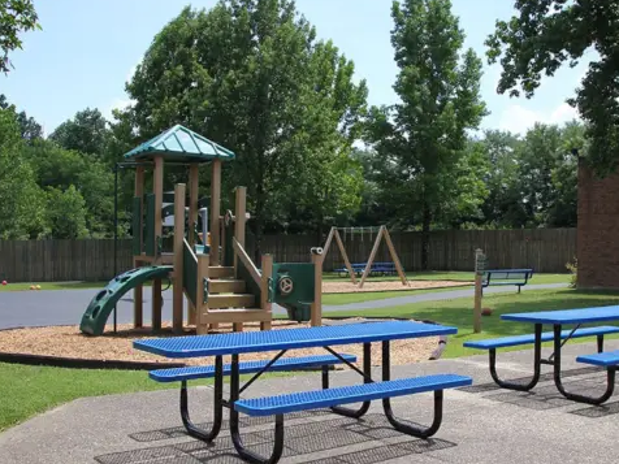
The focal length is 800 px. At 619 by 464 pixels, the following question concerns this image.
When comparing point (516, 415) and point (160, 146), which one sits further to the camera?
point (160, 146)

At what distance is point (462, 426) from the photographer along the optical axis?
262 inches

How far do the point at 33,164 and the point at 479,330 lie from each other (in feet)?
194

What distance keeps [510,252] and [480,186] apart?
6435 millimetres

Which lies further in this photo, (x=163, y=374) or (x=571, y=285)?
(x=571, y=285)

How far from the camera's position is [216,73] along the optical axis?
3774cm

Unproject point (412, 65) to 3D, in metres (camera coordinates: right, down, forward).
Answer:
(5.80, -9.35, 44.58)

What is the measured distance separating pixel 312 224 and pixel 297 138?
15721 millimetres

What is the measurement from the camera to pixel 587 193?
84.6 ft

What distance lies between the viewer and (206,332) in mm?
12591

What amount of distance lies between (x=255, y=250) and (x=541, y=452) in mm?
33519

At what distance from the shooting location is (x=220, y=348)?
18.7 feet

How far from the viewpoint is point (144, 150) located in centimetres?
1380

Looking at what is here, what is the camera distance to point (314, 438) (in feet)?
20.9

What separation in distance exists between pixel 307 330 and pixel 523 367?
3.96 m

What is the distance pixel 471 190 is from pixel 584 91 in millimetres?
25335

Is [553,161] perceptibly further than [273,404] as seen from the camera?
Yes

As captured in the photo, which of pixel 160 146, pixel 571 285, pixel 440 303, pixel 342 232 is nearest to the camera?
pixel 160 146

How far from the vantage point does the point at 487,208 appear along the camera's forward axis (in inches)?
2521

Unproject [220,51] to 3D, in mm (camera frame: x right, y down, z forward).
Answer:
(-4179, -8510, 37913)

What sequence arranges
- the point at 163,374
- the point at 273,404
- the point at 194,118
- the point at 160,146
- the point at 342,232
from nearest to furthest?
the point at 273,404 < the point at 163,374 < the point at 160,146 < the point at 194,118 < the point at 342,232

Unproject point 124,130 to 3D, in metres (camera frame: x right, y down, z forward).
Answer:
(-8.77, -4.82, 38.54)

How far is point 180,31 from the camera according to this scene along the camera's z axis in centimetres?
3903
